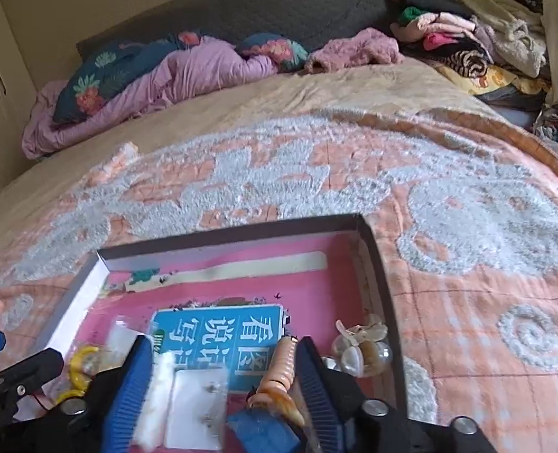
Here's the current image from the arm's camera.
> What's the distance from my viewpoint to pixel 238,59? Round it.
133 centimetres
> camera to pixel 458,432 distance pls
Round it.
6 centimetres
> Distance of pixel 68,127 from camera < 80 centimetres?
no
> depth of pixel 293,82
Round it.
113 centimetres
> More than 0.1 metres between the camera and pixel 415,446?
no
